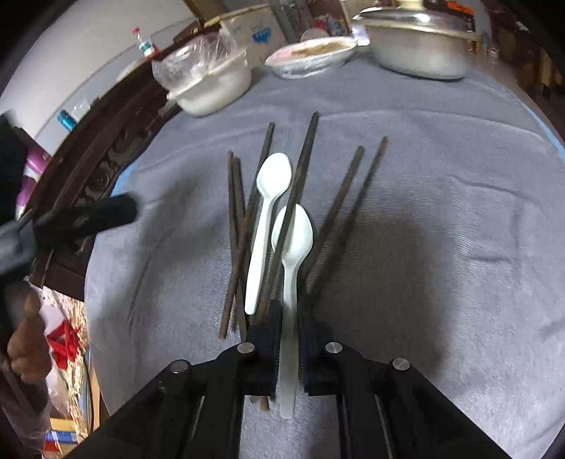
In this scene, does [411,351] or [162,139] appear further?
[162,139]

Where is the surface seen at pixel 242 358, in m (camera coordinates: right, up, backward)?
(-0.017, -0.043, -0.077)

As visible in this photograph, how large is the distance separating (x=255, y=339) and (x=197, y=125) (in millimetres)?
395

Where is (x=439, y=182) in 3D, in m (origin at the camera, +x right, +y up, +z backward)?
(0.129, 0.056, -0.143)

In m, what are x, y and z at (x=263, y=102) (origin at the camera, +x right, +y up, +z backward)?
(-0.035, 0.233, -0.287)

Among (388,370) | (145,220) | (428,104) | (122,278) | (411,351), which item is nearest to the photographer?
(388,370)

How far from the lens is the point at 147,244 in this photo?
0.780 ft

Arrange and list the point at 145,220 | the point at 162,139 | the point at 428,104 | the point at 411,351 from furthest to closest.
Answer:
1. the point at 162,139
2. the point at 145,220
3. the point at 428,104
4. the point at 411,351

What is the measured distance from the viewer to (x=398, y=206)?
0.149 m

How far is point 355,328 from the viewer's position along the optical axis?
127 millimetres

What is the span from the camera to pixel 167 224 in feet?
0.772

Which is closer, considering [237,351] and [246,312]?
[237,351]

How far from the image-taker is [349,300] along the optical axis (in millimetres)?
136

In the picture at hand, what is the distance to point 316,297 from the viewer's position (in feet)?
0.473

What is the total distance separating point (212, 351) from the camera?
6.01 inches

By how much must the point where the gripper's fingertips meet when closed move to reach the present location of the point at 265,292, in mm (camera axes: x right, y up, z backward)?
(-17, 4, -28)

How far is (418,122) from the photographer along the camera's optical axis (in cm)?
17.5

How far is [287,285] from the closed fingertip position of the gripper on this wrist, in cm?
2.1

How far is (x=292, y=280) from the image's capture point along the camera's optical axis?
0.149 m

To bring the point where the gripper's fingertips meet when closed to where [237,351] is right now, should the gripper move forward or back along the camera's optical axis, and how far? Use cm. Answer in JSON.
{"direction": "back", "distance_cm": 4.9}

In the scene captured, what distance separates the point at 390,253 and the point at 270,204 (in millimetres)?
106

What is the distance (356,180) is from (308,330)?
0.424 feet

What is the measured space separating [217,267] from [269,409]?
124mm

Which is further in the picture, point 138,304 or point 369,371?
point 138,304

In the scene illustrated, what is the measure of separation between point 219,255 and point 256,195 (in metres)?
0.066

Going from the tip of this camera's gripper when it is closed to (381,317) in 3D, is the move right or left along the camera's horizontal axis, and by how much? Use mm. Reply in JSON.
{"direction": "right", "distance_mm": 60}

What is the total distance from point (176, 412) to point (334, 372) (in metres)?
0.060
